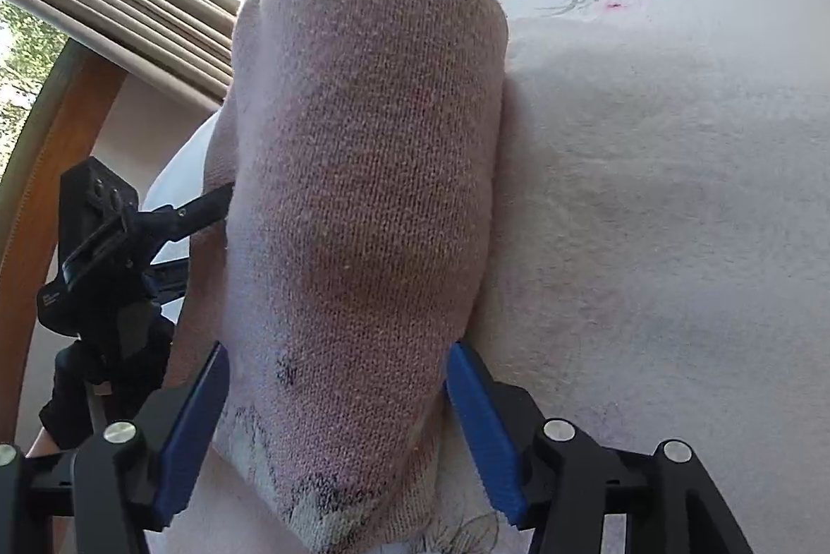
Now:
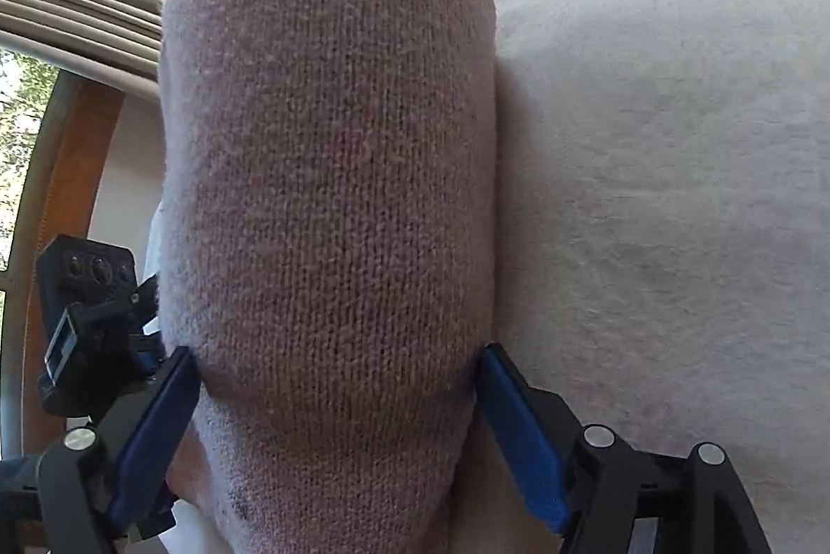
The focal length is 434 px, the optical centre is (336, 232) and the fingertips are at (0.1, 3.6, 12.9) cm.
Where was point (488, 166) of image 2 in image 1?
[494, 136]
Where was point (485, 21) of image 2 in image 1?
[502, 42]
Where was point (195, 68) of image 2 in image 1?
[310, 29]
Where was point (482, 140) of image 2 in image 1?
[492, 118]
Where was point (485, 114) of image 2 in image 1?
[497, 103]
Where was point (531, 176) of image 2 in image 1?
[522, 150]
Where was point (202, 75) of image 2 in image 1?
[317, 34]
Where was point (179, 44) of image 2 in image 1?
[294, 10]
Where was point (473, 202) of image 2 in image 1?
[484, 154]
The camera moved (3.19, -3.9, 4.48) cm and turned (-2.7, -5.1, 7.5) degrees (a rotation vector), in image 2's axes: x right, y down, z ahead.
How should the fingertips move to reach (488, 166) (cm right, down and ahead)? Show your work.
Match in image 1: (494, 136)
Lens distortion: too large to triangulate
Estimated depth ≈ 11.9 cm
Right of the camera ≈ 4.4 cm
Down from the camera ≈ -1.9 cm
From the fingertips = (right, down, depth) − fingertips = (4.4, -1.9, 11.9) − (0.1, 3.6, 12.9) = (4.3, -5.5, -1.0) cm
If I closed now, would that point be between the fingertips? no
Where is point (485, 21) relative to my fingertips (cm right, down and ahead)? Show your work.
Match in image 1: (502, 42)
Lens distortion: too large to triangulate
Estimated depth ≈ 12.1 cm
Right of the camera ≈ 4.8 cm
Down from the camera ≈ -6.7 cm
From the fingertips = (right, down, depth) − fingertips = (4.8, -6.7, 12.1) − (0.1, 3.6, 12.9) = (4.7, -10.3, -0.8) cm
If I closed now, would that point be between the fingertips? no
